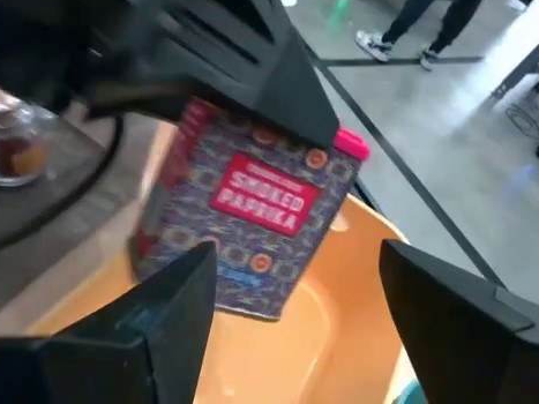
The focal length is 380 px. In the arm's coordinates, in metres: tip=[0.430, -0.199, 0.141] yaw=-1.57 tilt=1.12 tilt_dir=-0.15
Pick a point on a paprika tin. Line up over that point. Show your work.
Paprika tin: pixel (252, 208)
Spot straight below the gripper: (255, 323)
Gap right in the image ≈ -0.013 m
Gap up in the image ≈ 0.024 m
Image right, in the arm's axes = (cos(yaw), sin(yaw)) = (cos(-1.57), sin(-1.57)) = (0.001, -1.000)
Image up, in the arm's axes = (-sin(yaw), cos(yaw)) = (1.000, 0.001)
Move = gap right × image right + gap up × image up = -0.013 × (0.001, -1.000) + 0.024 × (1.000, 0.001) = (0.024, 0.013) m
Target = tip + move = (0.430, -0.199) + (0.024, 0.013) = (0.454, -0.186) m
Distance to move = √(0.024² + 0.013²) = 0.027 m
Lined up to begin with (within 0.02 m)? 0.027 ≥ 0.02, so no
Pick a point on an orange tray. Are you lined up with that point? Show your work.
Orange tray: pixel (331, 323)
Spot straight below the gripper: (255, 323)
Gap right in the image ≈ 0.076 m
Gap up in the image ≈ 0.045 m
Image right, in the arm's axes = (cos(yaw), sin(yaw)) = (cos(-1.57), sin(-1.57)) = (0.001, -1.000)
Image up, in the arm's axes = (-sin(yaw), cos(yaw)) = (1.000, 0.001)
Move = gap right × image right + gap up × image up = 0.076 × (0.001, -1.000) + 0.045 × (1.000, 0.001) = (0.045, -0.076) m
Target = tip + move = (0.430, -0.199) + (0.045, -0.076) = (0.475, -0.275) m
Distance to move = √(0.045² + (-0.076)²) = 0.088 m
Lined up (within 0.02 m)? 0.088 ≥ 0.02, so no
